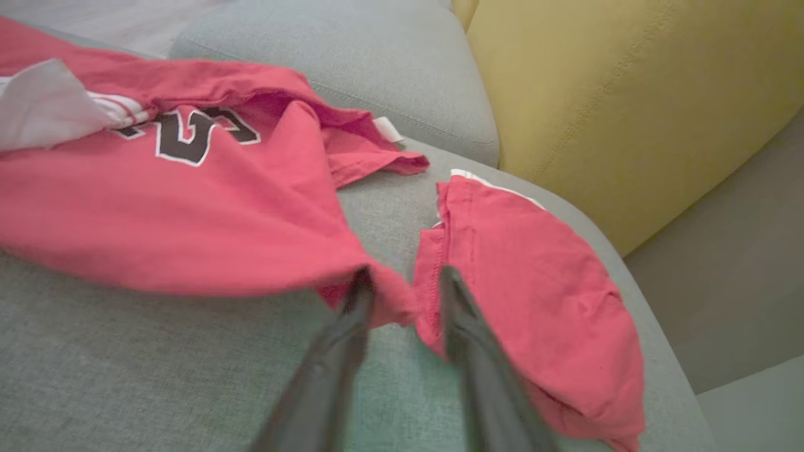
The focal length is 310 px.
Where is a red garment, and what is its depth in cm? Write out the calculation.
Position in the image: (543, 287)
Opposite edges: (421, 233), (643, 380)
Size in pixels = √((643 − 421)² + (380 − 233)²) = 266 px
Actual size ≈ 16.4 cm
Depth = focal length × actual size / size in pixels = 310 × 16.4 / 266 = 19.1 cm
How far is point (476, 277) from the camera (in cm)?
17.4
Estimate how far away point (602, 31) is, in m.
0.411
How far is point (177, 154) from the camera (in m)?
0.190
